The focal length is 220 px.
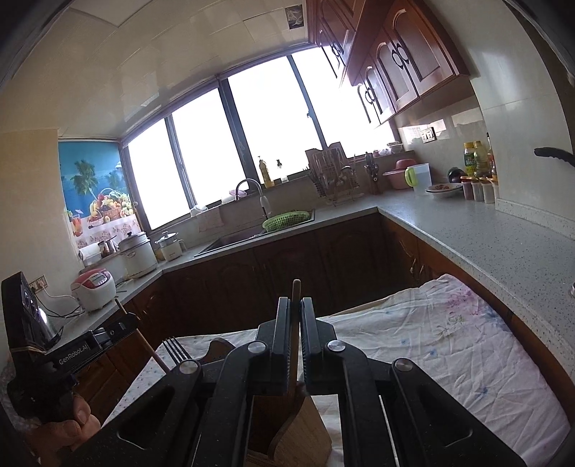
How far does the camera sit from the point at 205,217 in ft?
5.543

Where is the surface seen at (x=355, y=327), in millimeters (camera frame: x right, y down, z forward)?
(114, 145, 364)

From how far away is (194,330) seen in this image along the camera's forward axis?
140.1 centimetres

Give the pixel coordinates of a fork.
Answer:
[176, 350]

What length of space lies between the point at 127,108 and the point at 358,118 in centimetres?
198.6

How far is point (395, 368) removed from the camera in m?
0.061

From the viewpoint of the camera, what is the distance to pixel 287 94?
4.933 feet

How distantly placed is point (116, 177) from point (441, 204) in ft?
8.305

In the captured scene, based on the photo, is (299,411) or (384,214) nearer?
(299,411)

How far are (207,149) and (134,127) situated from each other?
97.3 centimetres

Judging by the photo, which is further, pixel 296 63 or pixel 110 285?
pixel 296 63

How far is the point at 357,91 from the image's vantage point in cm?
125.9

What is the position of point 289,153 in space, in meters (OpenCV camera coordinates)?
(-0.016, -0.727, 1.640)

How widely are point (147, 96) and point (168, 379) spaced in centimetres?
212.2

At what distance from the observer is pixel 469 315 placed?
0.266 meters

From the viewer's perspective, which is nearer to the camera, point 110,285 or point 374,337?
point 374,337

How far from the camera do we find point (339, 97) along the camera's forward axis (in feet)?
4.806

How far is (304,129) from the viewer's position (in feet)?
5.189
